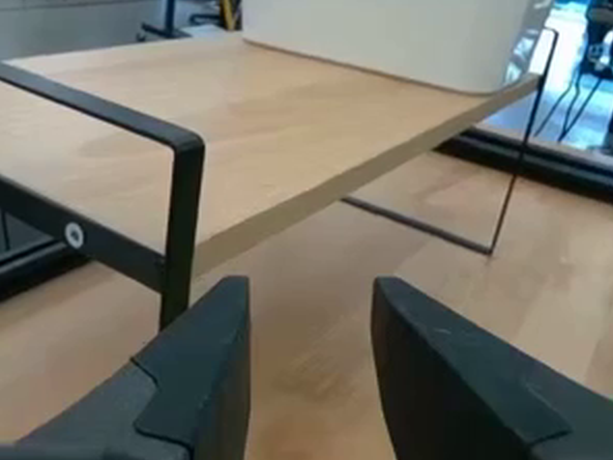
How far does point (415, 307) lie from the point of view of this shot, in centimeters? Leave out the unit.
9.1
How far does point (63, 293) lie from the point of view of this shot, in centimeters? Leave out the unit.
41.5
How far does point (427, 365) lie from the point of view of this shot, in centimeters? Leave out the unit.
8.0
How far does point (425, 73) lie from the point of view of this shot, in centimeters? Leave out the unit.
40.4
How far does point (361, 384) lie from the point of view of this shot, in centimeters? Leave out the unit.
38.4
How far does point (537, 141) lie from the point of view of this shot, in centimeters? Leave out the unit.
82.8
